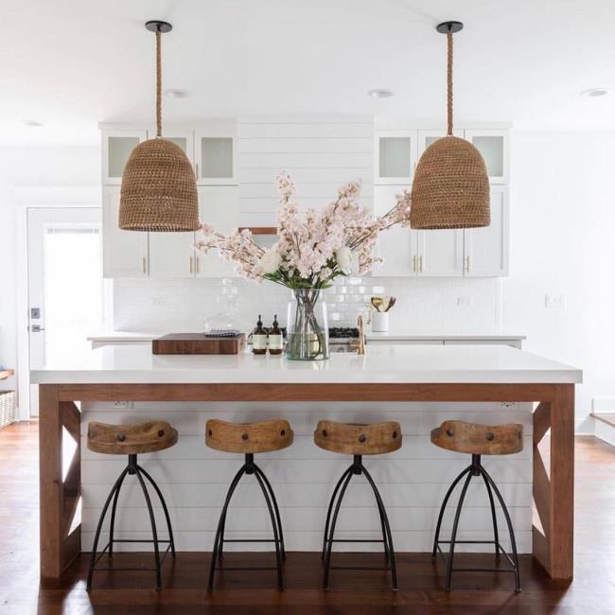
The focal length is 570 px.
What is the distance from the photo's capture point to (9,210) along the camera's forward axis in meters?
5.65

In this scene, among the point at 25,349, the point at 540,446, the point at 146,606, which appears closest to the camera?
the point at 146,606

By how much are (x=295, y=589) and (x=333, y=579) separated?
0.19m

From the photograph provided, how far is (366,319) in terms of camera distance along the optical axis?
203 inches

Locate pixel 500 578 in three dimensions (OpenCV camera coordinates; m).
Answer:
(0.88, 1.24, 2.62)

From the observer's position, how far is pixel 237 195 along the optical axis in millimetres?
4852

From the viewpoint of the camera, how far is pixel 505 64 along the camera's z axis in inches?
144

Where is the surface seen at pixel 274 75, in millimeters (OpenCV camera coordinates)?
(-220, -1569, 3861)

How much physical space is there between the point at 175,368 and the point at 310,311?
700 mm

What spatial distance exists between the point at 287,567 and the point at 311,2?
2.77 m

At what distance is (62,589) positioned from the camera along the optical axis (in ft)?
8.23

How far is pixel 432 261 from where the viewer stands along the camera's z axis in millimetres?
4969

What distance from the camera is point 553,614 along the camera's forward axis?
7.63 feet

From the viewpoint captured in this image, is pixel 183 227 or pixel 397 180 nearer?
pixel 183 227

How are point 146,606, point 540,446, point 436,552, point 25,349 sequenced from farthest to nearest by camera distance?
1. point 25,349
2. point 540,446
3. point 436,552
4. point 146,606

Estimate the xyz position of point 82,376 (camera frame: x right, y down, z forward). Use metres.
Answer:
(-0.99, 0.30, 2.51)

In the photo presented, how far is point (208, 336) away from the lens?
10.3 feet

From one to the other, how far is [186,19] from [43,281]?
353cm

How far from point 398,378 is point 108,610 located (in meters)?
1.54

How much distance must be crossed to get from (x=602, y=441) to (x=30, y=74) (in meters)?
5.36

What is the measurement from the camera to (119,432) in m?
2.49

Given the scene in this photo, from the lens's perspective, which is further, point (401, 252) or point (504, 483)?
point (401, 252)
